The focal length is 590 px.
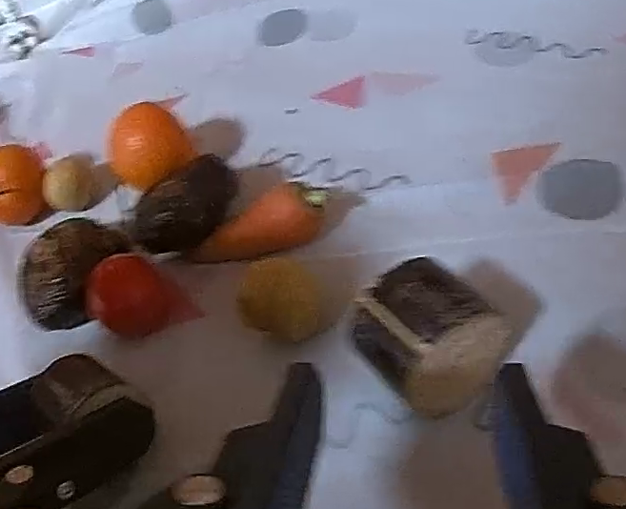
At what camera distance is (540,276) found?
0.569 ft

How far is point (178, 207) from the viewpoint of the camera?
0.686 feet

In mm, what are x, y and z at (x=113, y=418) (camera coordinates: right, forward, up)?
(-55, 148, -44)

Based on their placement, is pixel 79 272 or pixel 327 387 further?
pixel 79 272

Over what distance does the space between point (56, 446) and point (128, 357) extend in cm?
6.9

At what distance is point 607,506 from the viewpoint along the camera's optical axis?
0.232ft

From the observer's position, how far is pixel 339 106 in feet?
0.859

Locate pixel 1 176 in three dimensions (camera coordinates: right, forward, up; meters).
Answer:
(-0.151, 0.252, 0.034)

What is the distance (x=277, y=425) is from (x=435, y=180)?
138 millimetres

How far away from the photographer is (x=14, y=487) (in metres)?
0.117

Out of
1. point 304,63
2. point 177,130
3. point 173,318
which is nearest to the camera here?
point 173,318

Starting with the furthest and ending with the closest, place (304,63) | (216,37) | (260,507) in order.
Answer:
(216,37) → (304,63) → (260,507)

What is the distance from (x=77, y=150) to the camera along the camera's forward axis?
30.3cm

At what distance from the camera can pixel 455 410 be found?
0.153 m

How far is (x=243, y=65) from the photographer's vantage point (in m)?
0.309

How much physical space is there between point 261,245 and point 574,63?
0.525 ft

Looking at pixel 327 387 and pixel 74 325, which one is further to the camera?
pixel 74 325

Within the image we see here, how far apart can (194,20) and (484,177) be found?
23.7 centimetres

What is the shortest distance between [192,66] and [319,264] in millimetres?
180

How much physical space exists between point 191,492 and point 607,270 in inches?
5.60

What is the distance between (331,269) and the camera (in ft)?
0.662

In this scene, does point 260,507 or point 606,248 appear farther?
point 606,248

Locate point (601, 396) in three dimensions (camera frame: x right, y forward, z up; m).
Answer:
(0.077, 0.143, -0.040)
